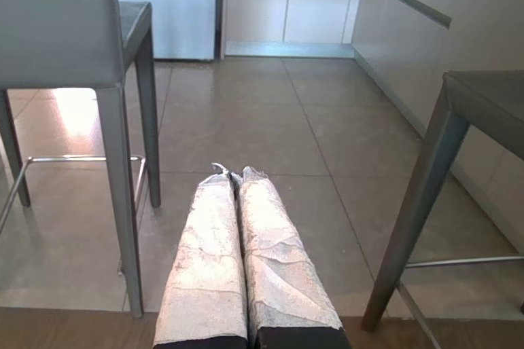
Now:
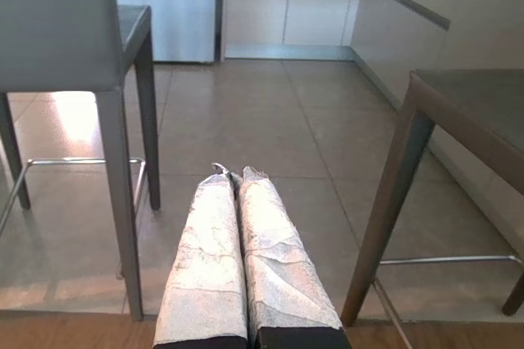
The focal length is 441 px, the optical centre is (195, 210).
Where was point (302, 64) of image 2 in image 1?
[302, 62]
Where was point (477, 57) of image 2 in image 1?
[478, 55]
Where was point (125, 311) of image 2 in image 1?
[125, 308]
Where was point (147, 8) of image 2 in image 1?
[147, 5]
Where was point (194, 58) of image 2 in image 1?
[194, 55]
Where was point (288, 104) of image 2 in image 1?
[289, 102]
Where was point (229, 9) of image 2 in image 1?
[229, 7]
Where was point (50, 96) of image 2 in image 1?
[51, 93]
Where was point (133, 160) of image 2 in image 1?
[134, 158]
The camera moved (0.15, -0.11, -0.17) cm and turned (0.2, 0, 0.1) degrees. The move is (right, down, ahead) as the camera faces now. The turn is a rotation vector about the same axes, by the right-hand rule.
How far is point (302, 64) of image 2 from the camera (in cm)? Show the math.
Match in image 1: (302, 62)
Lens distortion: small
With the camera's turn undone = (302, 62) rotated by (-0.2, 0, -0.1) degrees = (302, 64)
Parallax in x = 302 - 302 = 0 px, too small to triangulate
Estimated depth ≈ 244.7 cm
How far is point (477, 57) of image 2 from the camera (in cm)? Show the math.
Match in image 1: (478, 55)
Lens distortion: small
With the camera's turn undone = (478, 55) rotated by (-0.2, 0, -0.1) degrees = (477, 56)
Parallax in y = 56 - 57 = -1 px, too small to triangulate
Estimated depth ≈ 126.9 cm
